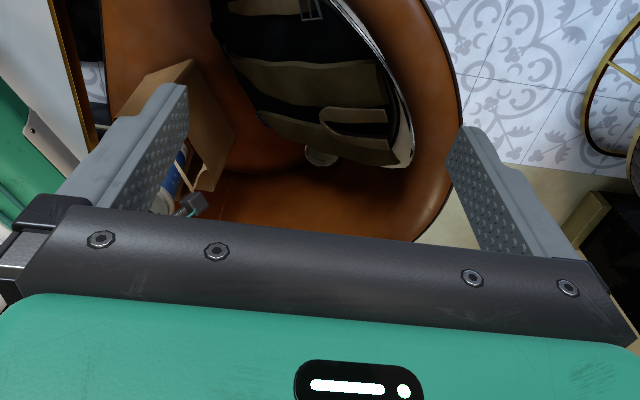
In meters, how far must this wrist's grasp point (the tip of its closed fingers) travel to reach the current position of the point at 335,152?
0.45

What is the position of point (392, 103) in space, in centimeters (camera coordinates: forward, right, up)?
(45.7, 8.6, 11.4)

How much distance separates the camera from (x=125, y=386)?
0.05m

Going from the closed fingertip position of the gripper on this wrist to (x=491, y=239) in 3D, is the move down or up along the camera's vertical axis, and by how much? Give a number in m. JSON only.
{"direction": "down", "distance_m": 0.044}

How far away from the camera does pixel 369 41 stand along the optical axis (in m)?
0.41

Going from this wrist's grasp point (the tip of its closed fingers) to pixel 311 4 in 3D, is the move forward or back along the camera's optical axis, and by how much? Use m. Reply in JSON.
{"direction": "forward", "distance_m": 0.273}

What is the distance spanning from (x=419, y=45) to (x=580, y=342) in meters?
0.47

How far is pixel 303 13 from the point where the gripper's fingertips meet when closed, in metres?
0.35

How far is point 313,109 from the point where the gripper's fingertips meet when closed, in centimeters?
42.8

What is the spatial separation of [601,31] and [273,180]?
109.9 centimetres

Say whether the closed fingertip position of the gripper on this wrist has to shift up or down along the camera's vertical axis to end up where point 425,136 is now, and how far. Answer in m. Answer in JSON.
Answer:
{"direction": "up", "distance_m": 0.056}

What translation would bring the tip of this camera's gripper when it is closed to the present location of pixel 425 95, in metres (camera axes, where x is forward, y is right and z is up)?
(0.339, 0.135, 0.105)

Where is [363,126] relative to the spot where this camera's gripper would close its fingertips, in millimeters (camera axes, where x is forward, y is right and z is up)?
(350, 56, 67)

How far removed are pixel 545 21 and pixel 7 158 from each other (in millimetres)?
1357

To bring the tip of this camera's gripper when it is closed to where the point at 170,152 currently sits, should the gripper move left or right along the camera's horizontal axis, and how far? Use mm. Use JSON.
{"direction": "left", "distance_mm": 55}

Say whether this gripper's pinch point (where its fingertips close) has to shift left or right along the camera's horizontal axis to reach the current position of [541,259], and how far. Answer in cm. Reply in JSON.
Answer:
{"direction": "right", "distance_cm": 4.7}

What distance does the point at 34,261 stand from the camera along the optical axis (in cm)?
6.5

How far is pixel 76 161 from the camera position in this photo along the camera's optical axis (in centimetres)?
33.3

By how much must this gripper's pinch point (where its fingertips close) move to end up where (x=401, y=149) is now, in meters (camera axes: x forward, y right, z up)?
(0.342, 0.104, 0.035)

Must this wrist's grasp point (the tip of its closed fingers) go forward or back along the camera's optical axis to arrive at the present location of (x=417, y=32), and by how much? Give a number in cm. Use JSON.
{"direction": "forward", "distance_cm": 30.7}
